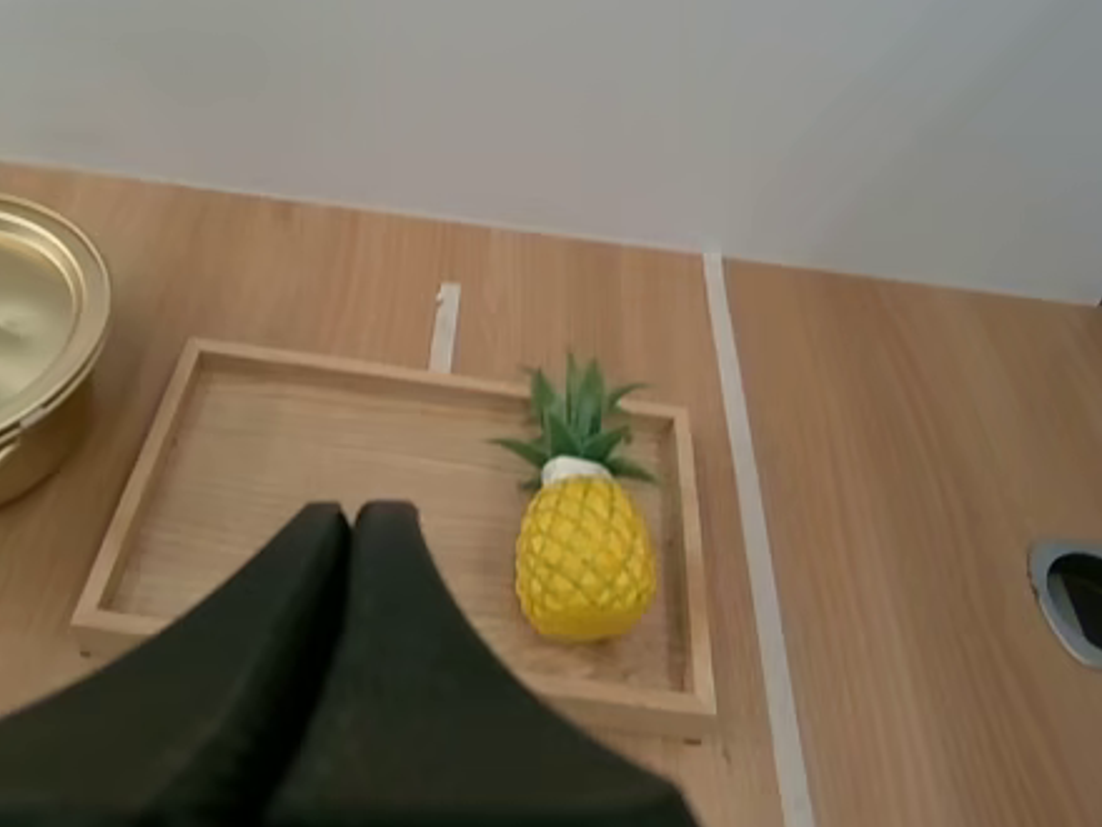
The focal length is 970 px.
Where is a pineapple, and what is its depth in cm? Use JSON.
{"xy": [587, 560], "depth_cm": 38.2}
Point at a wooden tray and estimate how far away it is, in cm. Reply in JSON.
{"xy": [264, 434], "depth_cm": 47.8}
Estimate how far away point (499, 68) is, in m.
0.54
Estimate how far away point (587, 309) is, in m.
0.58
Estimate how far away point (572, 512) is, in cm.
39.8
